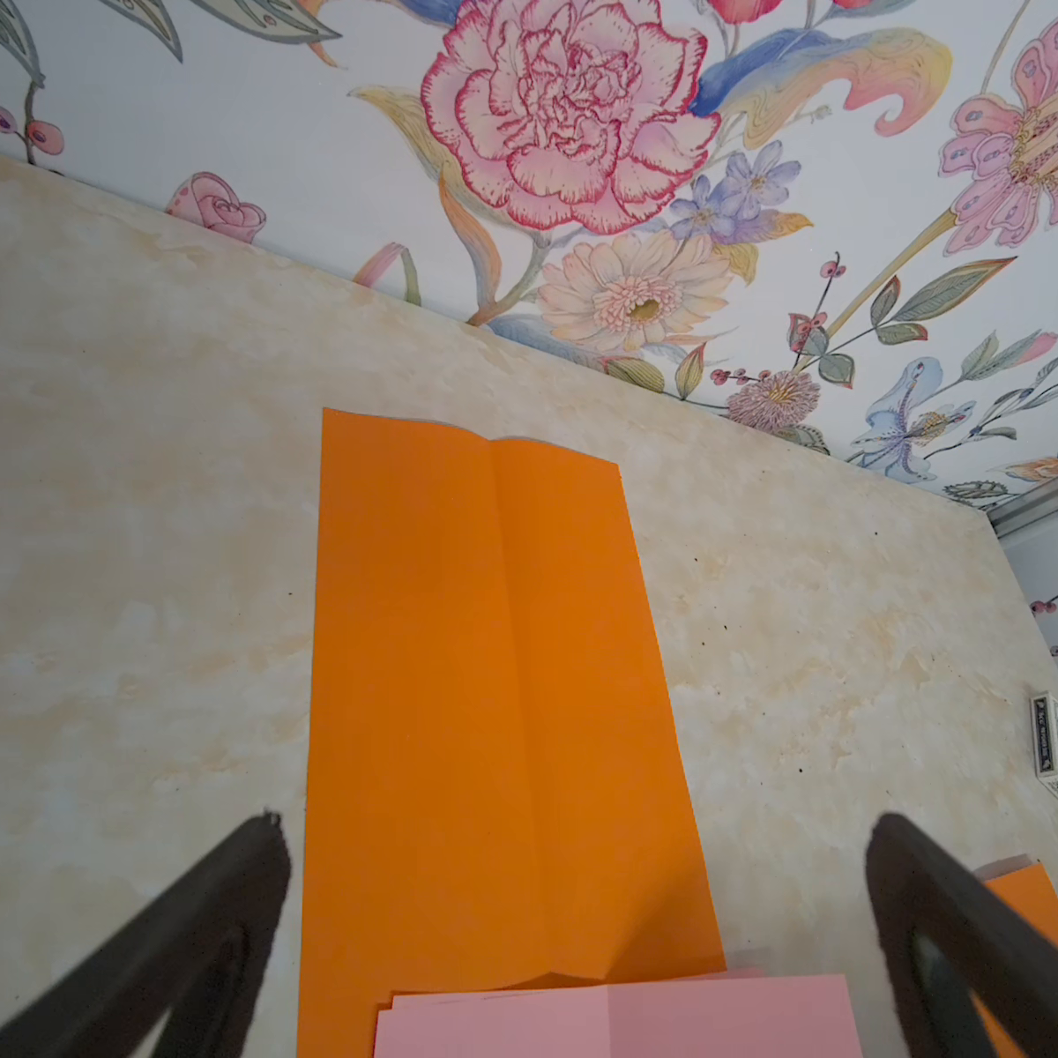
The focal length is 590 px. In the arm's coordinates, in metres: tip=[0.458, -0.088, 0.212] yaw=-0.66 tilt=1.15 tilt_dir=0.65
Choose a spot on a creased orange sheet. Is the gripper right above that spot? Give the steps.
Creased orange sheet: at (501, 831)
Spot straight below the gripper: (329, 913)
Offset right in the picture: about 0.071 m
Offset up in the picture: about 0.032 m
Picture right, in the arm's axes = (cos(yaw), sin(yaw)) = (cos(-0.66), sin(-0.66)) = (0.790, -0.613)
Picture up, in the arm's axes = (-sin(yaw), cos(yaw)) = (0.613, 0.790)
Move = offset right * picture right + offset up * picture up = 0.071 * (0.790, -0.613) + 0.032 * (0.613, 0.790) = (0.076, -0.018) m
Goal = tip + move = (0.458, -0.088) + (0.076, -0.018) = (0.534, -0.106) m
Distance to move = sqrt(0.076^2 + (-0.018)^2) = 0.078 m
Lined up (within 0.02 m)? 0.078 >= 0.02, so no
